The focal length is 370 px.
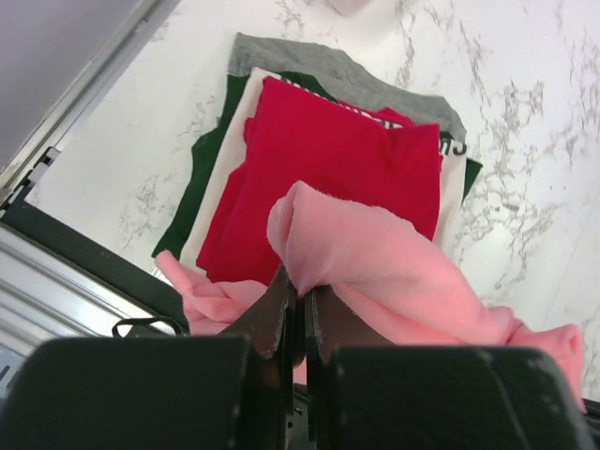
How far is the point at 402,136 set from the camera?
13.65 inches

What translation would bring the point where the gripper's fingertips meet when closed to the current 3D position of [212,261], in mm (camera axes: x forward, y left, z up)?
(155, 75, -10)

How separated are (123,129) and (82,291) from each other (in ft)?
0.551

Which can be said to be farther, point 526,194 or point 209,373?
point 526,194

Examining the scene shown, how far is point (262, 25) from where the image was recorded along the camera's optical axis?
42.3 centimetres

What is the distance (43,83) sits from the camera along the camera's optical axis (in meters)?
0.367

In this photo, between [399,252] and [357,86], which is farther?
[357,86]

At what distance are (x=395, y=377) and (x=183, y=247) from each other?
324 mm

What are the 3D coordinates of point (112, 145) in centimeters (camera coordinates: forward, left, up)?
(37.6, 19.9, 8.3)

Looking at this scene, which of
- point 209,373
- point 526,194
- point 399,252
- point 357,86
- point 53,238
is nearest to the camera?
point 209,373

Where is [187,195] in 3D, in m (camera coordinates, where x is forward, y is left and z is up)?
(0.373, 0.119, 0.031)

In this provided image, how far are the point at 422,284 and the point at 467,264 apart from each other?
34.7 cm

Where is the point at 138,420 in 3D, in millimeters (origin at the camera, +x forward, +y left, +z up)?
(30, 14, -16)

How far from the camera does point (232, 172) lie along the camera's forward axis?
12.20 inches

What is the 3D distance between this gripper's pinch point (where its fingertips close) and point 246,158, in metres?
0.182

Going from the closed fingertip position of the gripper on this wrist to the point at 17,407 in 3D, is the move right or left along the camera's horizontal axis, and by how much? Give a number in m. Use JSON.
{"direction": "left", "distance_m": 0.023}

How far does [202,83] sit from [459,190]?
0.977 ft

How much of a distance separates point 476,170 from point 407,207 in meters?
0.125

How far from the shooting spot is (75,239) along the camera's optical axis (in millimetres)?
369

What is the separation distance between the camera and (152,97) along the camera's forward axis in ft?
1.275

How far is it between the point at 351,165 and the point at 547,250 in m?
0.328

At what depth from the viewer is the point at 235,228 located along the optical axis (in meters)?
0.300

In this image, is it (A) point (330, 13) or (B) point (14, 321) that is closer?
(B) point (14, 321)

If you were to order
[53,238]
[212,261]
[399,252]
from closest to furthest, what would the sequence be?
1. [399,252]
2. [212,261]
3. [53,238]

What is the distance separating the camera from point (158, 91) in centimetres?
39.1

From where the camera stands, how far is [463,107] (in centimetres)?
47.2

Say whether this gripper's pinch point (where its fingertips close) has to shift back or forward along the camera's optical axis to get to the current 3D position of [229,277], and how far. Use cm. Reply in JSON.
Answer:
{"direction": "forward", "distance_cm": 14.9}
